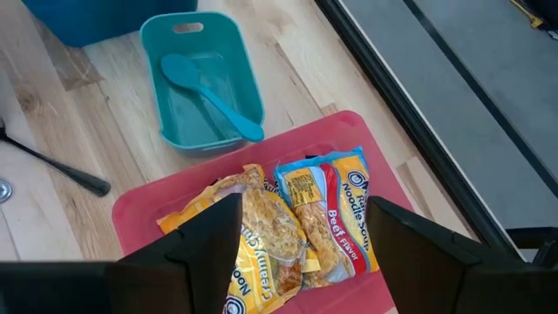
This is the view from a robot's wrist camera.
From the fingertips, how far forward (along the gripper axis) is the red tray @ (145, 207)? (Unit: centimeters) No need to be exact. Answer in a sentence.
The gripper's remaining advance to be level with the red tray @ (145, 207) is 14 cm.
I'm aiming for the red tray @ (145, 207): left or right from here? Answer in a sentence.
Relative to the gripper, the red tray @ (145, 207) is on the left.
